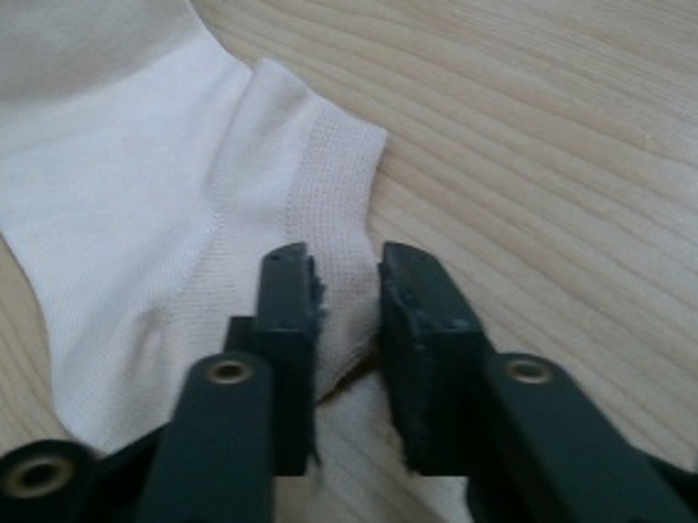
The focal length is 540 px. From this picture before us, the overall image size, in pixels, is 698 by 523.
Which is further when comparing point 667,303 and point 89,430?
point 667,303

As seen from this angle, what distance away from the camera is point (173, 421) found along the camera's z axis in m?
0.059

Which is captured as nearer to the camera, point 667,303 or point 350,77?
point 667,303

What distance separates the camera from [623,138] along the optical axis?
14.2 cm

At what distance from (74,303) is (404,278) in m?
0.063

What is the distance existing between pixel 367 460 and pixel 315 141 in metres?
0.071

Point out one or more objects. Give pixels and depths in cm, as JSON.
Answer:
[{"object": "flat sock", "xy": [116, 160], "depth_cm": 12.7}]

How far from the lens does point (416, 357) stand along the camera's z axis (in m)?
0.075

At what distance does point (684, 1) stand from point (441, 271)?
147mm

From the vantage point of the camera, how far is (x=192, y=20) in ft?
0.521

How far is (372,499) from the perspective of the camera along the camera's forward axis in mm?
96

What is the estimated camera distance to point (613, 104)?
0.487ft

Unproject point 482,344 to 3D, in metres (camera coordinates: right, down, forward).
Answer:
(0.018, 0.011, 0.073)

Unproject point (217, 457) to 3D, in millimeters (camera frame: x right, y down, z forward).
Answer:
(-14, 20, 54)

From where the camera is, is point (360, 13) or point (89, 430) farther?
point (360, 13)

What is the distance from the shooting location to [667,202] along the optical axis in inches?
5.17

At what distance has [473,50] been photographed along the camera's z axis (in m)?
0.161

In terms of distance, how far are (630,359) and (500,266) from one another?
3.1 cm
